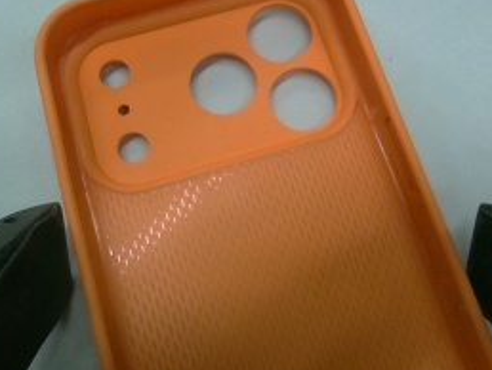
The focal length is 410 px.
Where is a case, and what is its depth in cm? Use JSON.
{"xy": [279, 250], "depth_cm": 9.3}
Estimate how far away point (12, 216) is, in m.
0.08
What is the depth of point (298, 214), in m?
0.10
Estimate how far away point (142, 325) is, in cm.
8.9
